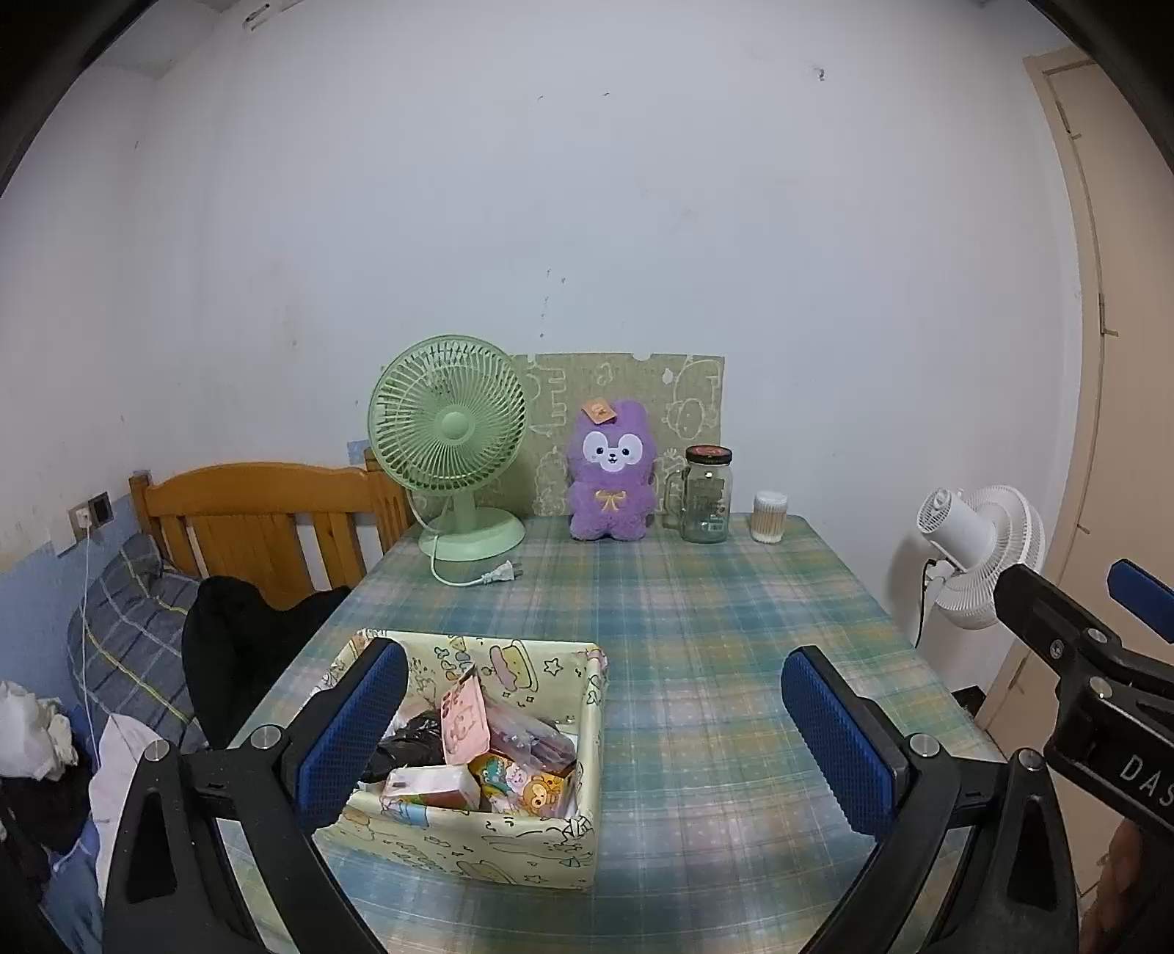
If crop_x is updated from the green desk fan at (x=452, y=448)'s center x to the white floor fan at (x=980, y=547)'s center x, does the crop move toward the right or left? Answer in JSON.
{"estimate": "right"}
If a reach ended at the white floor fan at (x=980, y=547) instead of the green desk fan at (x=452, y=448), which way must the arm go to fix it, right or left? Answer in JSON.
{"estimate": "left"}
